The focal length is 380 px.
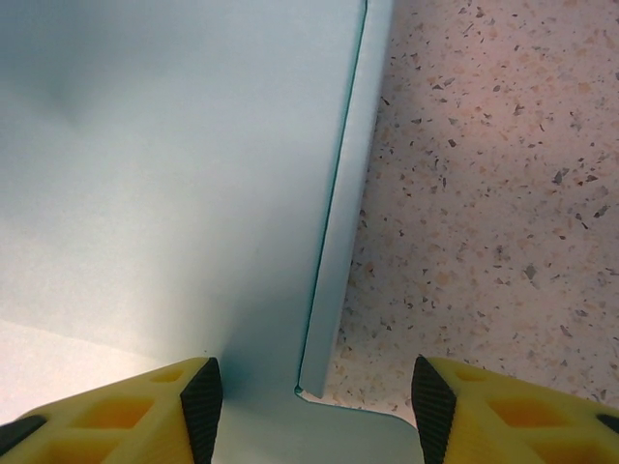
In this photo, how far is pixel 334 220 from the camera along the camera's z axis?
94mm

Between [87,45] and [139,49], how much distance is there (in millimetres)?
17

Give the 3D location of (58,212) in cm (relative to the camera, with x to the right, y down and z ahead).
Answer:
(-7.0, -0.7, 10.4)

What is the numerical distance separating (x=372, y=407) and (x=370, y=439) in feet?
0.11

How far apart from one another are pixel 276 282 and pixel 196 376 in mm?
28

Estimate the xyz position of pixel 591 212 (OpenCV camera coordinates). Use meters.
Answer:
(0.088, -0.007, 0.118)

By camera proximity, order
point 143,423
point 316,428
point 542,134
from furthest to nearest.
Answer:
point 542,134
point 316,428
point 143,423

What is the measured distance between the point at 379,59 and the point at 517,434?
88 mm

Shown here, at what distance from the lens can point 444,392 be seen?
73mm

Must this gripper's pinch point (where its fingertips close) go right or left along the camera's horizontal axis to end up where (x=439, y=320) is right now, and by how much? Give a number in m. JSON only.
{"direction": "right", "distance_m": 0.041}

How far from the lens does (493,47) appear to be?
0.12 metres

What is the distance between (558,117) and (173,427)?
13.7 cm

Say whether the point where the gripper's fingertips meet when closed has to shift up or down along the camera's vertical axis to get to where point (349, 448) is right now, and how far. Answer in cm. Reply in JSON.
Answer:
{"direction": "down", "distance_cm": 1.9}

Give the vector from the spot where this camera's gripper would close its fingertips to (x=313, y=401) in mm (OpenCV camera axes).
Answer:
(-1, 7, 3)

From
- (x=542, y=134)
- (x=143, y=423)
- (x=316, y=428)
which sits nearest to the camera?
(x=143, y=423)

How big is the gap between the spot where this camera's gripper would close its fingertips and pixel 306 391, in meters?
0.005

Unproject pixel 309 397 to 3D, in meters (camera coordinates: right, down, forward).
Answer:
(0.000, 0.041, 0.096)

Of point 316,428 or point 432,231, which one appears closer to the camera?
point 316,428

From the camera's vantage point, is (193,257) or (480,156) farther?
(480,156)

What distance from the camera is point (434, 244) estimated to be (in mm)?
126

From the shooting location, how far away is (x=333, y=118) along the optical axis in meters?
0.10

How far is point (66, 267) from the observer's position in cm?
10.2

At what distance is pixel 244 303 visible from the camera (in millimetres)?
94

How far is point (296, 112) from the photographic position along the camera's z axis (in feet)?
0.32

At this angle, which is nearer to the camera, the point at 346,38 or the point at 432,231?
the point at 346,38

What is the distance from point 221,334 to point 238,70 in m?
0.07

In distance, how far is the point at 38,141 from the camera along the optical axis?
0.11 m
